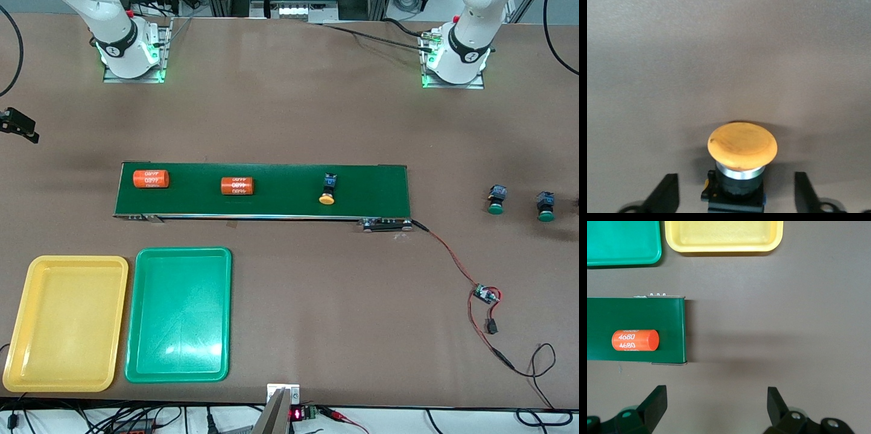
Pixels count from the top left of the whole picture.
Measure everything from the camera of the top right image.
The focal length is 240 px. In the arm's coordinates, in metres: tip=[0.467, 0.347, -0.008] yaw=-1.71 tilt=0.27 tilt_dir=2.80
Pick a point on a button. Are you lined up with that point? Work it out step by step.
Button: at (741, 144)
Going straight down, the gripper lands at: (737, 181)
Error right in the picture ≈ 0.007 m
Error up in the picture ≈ 0.044 m
Picture right, in the arm's axes = (cos(yaw), sin(yaw)) = (cos(-1.71), sin(-1.71)) = (-0.139, -0.990)
Picture up, in the arm's axes = (-sin(yaw), cos(yaw)) = (0.990, -0.139)
Move = error right * picture right + error up * picture up = 0.007 * (-0.139, -0.990) + 0.044 * (0.990, -0.139) = (0.043, -0.013) m
Target = tip + move = (0.467, 0.347) + (0.043, -0.013) = (0.510, 0.334) m
Length of the move = sqrt(0.043^2 + (-0.013)^2) = 0.045 m
Lined up (within 0.02 m)? 0.045 >= 0.02, so no
